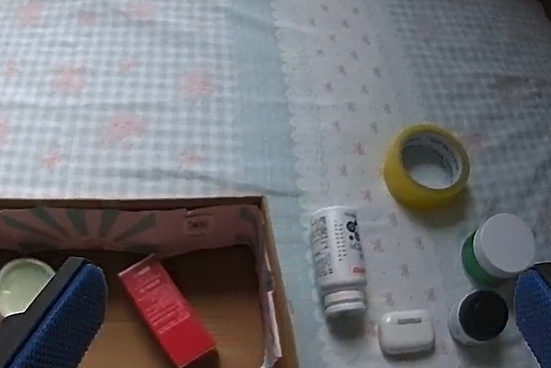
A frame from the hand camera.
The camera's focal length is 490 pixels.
Query: If a scanner read the photo column by column starting from the right, which would it reach first: the tape roll seen at (424, 146) or the white pill bottle seen at (336, 236)?
Result: the tape roll
Query: Suppose a detector swapped the horizontal pixel positions of the white pill bottle seen at (336, 236) and the tape roll seen at (424, 146), with x growing rightward. Would the x-value it gives the white pill bottle seen at (336, 236) be too large or too small?
Result: too large
